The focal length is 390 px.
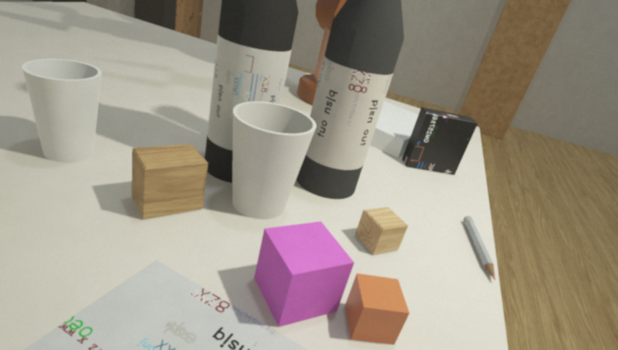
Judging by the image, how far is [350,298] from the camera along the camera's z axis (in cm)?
30.5

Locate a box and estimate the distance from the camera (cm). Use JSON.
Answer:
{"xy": [439, 141], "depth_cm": 57.3}

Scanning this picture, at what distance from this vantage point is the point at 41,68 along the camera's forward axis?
1.284ft

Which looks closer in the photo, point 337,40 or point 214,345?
point 214,345

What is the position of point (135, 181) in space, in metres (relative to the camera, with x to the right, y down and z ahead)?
(-0.159, 0.006, 0.359)

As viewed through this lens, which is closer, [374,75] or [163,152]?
[163,152]

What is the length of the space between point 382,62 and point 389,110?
344mm

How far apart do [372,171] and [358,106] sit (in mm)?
162

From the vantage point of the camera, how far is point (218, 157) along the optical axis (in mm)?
431

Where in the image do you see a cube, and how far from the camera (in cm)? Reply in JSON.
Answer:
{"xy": [302, 271], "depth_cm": 26.5}

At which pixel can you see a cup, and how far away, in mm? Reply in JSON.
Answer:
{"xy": [64, 106], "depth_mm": 371}

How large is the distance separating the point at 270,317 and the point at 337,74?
24.0 cm

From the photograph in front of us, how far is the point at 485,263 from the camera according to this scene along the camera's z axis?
0.400 m

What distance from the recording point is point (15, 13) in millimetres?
853

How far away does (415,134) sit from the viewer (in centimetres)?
57.6

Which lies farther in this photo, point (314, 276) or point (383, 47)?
point (383, 47)

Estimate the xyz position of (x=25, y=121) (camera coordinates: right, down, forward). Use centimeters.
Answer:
(-33.1, -6.3, 45.9)

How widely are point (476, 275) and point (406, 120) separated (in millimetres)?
358

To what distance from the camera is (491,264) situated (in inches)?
15.62

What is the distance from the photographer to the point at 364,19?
372mm
